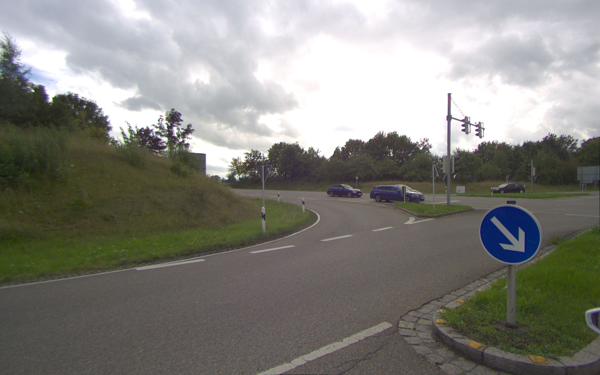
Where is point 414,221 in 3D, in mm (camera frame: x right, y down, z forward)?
(5199, 1398, 14238)

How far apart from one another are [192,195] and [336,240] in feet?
28.8

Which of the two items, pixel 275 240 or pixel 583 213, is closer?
pixel 275 240

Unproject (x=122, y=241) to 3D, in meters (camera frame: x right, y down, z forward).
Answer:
(-5.62, 1.56, 9.63)

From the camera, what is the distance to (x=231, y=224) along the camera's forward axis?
48.3 ft

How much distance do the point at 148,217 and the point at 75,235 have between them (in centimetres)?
277

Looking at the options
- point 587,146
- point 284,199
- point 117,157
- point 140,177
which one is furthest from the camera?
point 587,146

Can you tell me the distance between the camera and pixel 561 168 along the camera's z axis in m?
56.8

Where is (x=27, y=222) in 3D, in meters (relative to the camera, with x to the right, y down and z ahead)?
(-8.34, 0.95, 9.33)

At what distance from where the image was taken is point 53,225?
9688 mm

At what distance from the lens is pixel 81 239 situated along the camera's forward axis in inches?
371

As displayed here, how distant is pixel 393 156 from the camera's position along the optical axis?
249 feet

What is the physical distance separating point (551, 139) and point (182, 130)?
77.8 m

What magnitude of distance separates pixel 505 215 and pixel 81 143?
64.0 feet

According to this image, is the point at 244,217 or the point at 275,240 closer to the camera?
the point at 275,240

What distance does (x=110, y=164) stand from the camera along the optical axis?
1471 centimetres

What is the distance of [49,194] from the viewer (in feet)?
35.8

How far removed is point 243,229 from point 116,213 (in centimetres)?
480

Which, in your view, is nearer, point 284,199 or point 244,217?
point 244,217

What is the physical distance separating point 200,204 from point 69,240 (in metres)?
6.96

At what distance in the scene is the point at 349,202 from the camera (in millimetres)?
25555

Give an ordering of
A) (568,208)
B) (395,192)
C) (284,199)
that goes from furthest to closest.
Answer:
(284,199)
(395,192)
(568,208)

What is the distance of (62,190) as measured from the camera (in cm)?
1132
